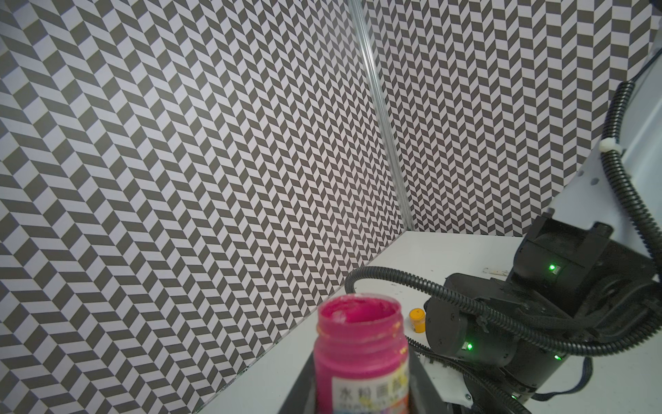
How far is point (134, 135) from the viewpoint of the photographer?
0.43 meters

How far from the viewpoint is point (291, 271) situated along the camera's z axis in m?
0.64

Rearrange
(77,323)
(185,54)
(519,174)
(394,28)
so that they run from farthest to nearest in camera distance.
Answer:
(394,28) → (519,174) → (185,54) → (77,323)

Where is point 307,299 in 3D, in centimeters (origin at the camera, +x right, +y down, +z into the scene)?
(-12.6, 21.3, 67.6)

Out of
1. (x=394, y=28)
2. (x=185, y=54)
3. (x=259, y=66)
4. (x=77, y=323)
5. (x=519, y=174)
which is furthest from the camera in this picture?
(x=394, y=28)

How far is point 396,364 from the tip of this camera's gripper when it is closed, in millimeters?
27

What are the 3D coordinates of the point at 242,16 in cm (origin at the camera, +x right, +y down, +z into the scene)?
(-24.8, -44.1, 53.0)

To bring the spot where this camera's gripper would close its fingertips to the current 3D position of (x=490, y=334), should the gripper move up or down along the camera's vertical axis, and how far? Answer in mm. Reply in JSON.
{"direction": "down", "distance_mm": 37}

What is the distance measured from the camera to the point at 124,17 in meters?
0.41

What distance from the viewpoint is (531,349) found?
204 millimetres

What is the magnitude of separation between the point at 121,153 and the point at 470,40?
800 millimetres

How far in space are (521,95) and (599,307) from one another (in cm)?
57.4

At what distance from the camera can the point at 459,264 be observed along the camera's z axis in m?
0.63

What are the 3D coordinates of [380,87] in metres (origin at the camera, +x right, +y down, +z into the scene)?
(0.107, -0.439, 0.804)

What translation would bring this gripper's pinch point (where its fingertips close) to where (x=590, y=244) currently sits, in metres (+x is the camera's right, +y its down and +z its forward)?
(0.186, -0.035, 0.084)

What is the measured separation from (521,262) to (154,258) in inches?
23.64

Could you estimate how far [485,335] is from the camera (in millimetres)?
194

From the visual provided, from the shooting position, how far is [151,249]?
450mm

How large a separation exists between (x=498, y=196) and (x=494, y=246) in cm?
15.3

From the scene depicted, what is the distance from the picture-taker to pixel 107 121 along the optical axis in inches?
15.99

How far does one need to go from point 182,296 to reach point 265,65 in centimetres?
53.8

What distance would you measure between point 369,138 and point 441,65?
283mm

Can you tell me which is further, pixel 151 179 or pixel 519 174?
pixel 519 174

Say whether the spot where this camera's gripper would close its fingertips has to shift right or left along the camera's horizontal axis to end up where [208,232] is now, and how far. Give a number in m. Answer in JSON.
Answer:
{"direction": "left", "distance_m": 0.314}

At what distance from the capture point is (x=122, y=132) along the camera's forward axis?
41.8 cm

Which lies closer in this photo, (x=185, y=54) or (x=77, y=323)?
(x=77, y=323)

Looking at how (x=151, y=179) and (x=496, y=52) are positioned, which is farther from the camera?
(x=496, y=52)
